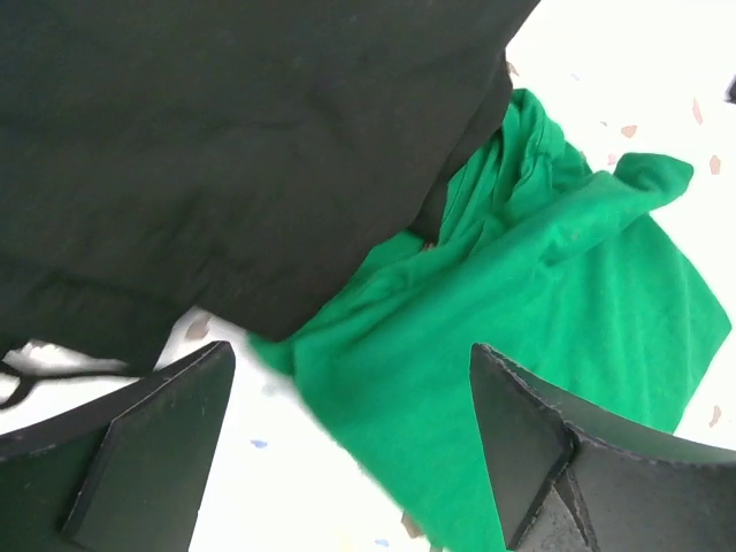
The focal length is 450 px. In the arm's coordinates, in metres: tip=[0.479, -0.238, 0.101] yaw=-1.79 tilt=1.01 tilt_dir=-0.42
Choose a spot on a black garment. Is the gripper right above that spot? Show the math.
Black garment: pixel (230, 150)
Where the gripper would land: (313, 350)
Offset right in the picture ≈ -0.042 m
Offset up in the picture ≈ 0.077 m
Picture right, in the arm's axes = (cos(yaw), sin(yaw)) = (cos(-1.79), sin(-1.79)) = (-0.217, -0.976)
Picture up, in the arm's axes = (-sin(yaw), cos(yaw)) = (0.976, -0.217)
Move = offset right * picture right + offset up * picture up = -0.042 * (-0.217, -0.976) + 0.077 * (0.976, -0.217) = (0.084, 0.024) m
Goal = tip + move = (0.479, -0.238) + (0.084, 0.024) = (0.563, -0.214) m
Length of the move = sqrt(0.084^2 + 0.024^2) = 0.087 m
Lined up (within 0.02 m)? 0.087 >= 0.02, so no
